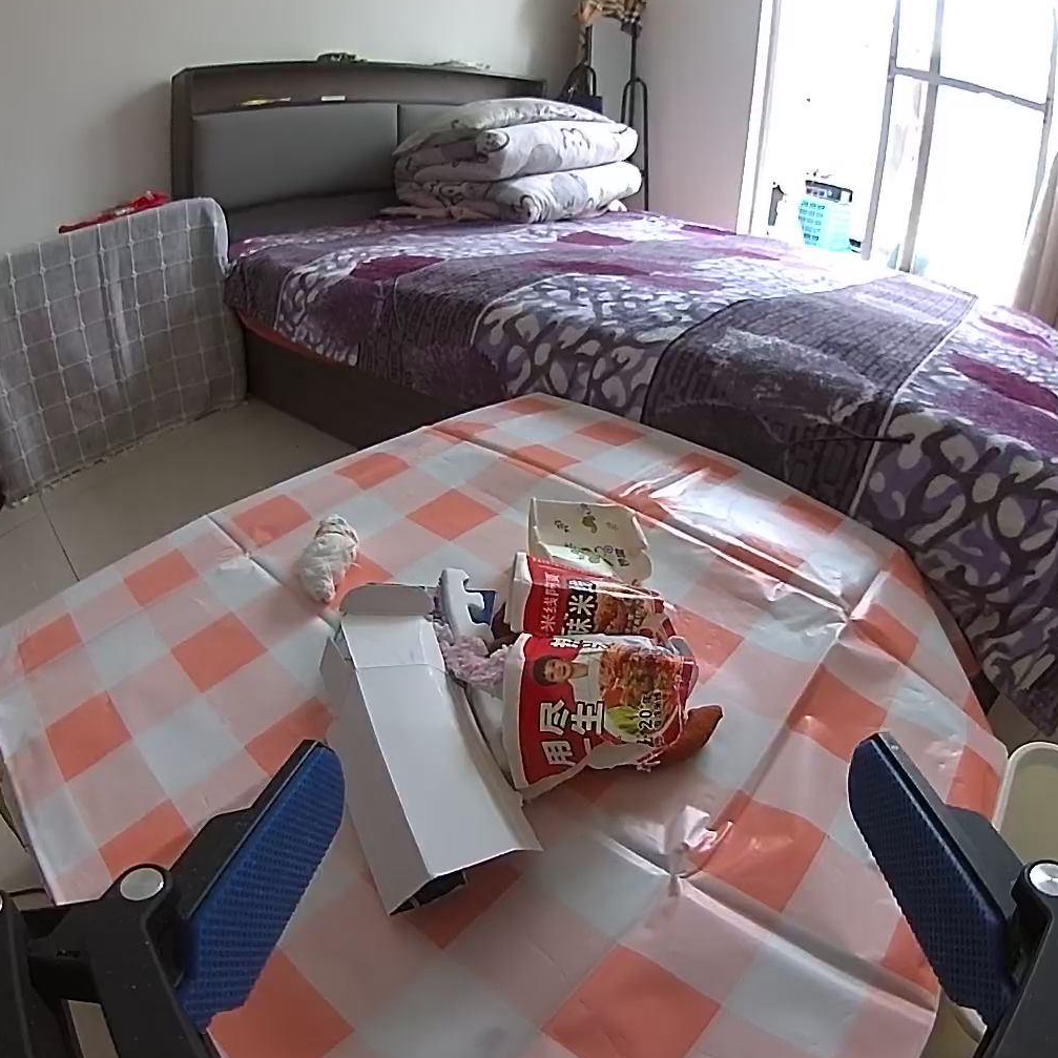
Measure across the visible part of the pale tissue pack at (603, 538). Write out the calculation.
Actual span ≈ 8.8 cm
Opposite edges: (529, 516), (648, 552)
Span in pixels = √((648 - 529)² + (552 - 516)²) = 124 px
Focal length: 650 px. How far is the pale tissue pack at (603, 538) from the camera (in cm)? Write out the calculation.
Distance = focal length · actual span / span in pixels = 650 · 8.8 / 124 = 46.1 cm
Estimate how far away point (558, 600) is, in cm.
35.9
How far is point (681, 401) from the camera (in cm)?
69.3
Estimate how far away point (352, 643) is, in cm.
29.9
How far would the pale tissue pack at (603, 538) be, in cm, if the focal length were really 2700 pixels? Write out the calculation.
Distance = focal length · actual span / span in pixels = 2700 · 8.8 / 124 = 191.6 cm
